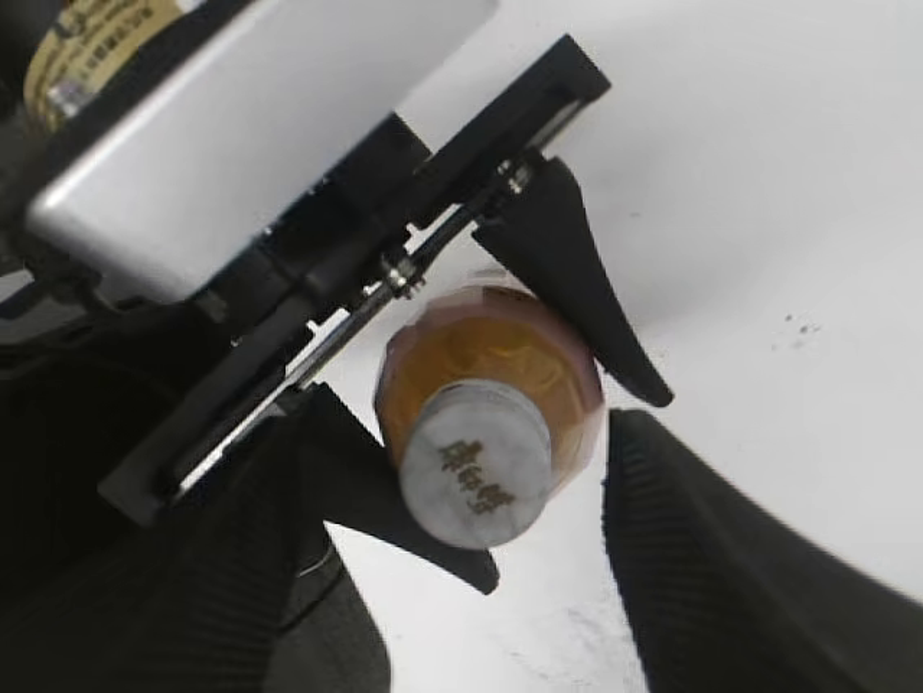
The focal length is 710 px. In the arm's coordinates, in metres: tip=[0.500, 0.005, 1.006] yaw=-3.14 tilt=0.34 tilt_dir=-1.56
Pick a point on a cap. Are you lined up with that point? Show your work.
Cap: at (476, 480)
Where the gripper would land: (456, 442)
Gap right in the image: about 0.004 m
Gap up in the image: about -0.007 m
Image right, in the arm's axes = (cos(yaw), sin(yaw)) = (cos(-3.14), sin(-3.14)) = (-1.000, -0.002)
Image up, in the arm's axes = (-sin(yaw), cos(yaw)) = (0.002, -1.000)
Move = gap right * image right + gap up * image up = 0.004 * (-1.000, -0.002) + (-0.007) * (0.002, -1.000) = (-0.004, 0.007) m
Target = tip + move = (0.500, 0.005) + (-0.004, 0.007) = (0.496, 0.012) m
Length of the move = sqrt((-0.004)^2 + 0.007^2) = 0.008 m
Lined up (within 0.02 m)? 0.008 < 0.02, so yes
